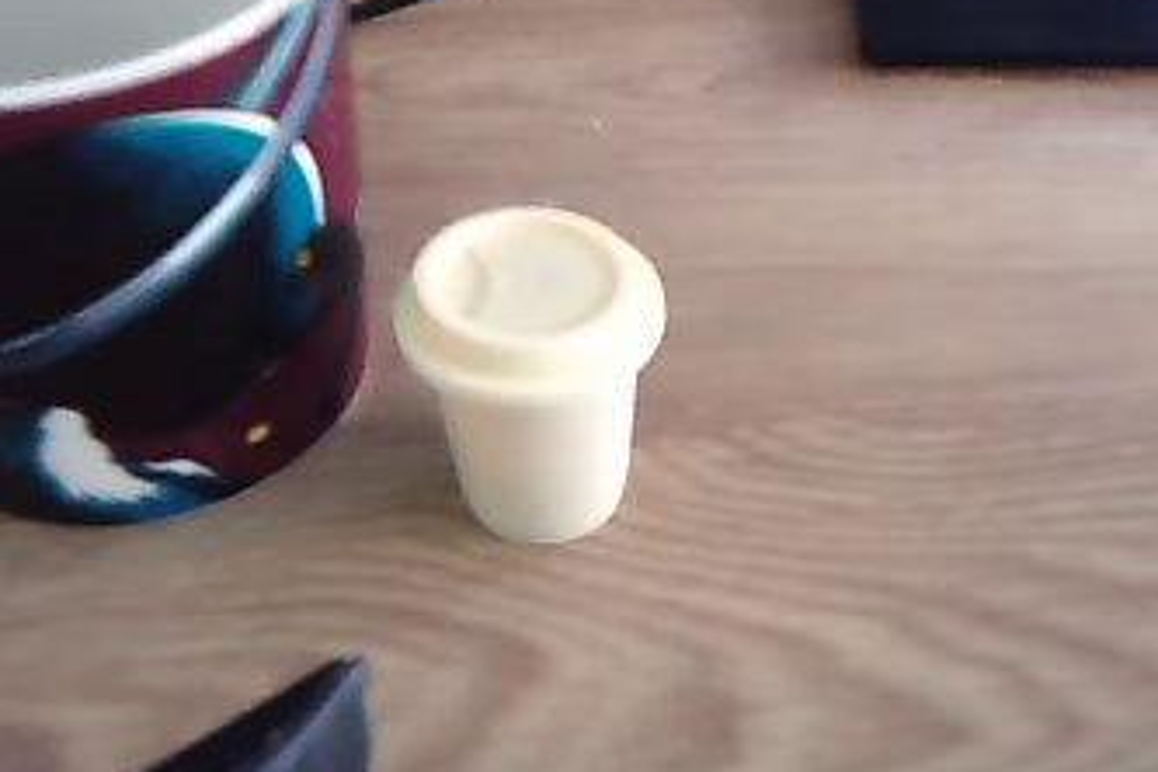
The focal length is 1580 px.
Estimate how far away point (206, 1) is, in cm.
24.9
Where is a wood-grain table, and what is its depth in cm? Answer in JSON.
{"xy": [1006, 512], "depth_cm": 24.5}
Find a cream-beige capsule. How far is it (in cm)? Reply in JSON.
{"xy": [533, 377], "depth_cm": 20.9}
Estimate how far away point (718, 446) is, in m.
0.26
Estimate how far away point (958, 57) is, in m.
0.34
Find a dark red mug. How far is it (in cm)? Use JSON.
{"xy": [29, 182], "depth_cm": 19.0}
